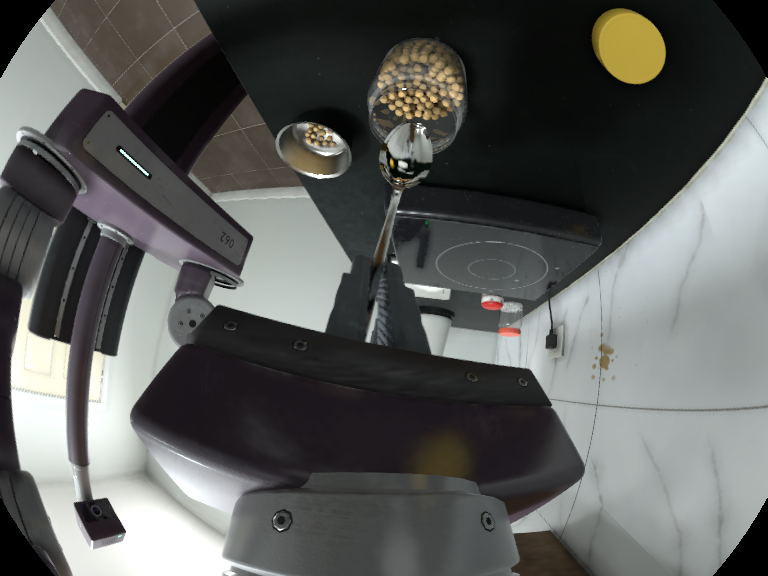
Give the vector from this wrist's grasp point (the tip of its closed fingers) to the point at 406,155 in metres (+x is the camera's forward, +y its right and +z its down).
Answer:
(0.003, 0.025, -0.095)

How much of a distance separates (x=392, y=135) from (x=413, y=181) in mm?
41

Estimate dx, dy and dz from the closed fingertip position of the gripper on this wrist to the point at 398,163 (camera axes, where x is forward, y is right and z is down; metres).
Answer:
(0.003, 0.018, -0.087)

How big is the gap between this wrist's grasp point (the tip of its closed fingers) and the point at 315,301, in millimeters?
1374

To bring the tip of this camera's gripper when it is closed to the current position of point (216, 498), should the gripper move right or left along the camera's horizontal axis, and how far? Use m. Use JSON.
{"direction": "left", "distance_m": 0.035}

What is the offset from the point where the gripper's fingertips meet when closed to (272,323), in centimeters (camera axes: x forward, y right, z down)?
(-11.5, -2.5, 2.0)

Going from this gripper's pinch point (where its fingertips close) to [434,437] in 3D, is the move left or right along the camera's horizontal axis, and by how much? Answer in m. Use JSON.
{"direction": "right", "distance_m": 0.018}

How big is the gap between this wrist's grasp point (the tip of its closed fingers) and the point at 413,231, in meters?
0.217

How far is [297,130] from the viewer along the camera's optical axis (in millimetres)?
294

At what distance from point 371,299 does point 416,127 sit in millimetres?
139

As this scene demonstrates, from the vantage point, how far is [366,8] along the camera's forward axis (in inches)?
5.30

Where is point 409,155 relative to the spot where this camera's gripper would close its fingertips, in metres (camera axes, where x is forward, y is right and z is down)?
(0.003, 0.027, -0.095)

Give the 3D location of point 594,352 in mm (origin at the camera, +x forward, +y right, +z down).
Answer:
(415, 439, 134)

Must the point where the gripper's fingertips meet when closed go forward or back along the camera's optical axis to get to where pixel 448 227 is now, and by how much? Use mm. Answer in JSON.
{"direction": "forward", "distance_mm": 167}

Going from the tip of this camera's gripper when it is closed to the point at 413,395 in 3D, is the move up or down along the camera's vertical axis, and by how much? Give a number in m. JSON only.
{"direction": "down", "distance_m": 0.036}

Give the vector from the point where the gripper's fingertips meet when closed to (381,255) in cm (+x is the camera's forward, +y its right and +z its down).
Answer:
(-0.6, 0.5, -1.3)

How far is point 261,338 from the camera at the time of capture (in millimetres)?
64

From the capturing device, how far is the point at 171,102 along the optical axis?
34.6 cm

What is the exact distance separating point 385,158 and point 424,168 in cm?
3.0

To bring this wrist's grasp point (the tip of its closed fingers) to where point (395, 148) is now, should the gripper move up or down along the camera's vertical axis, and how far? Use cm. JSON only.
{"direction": "up", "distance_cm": 9.9}
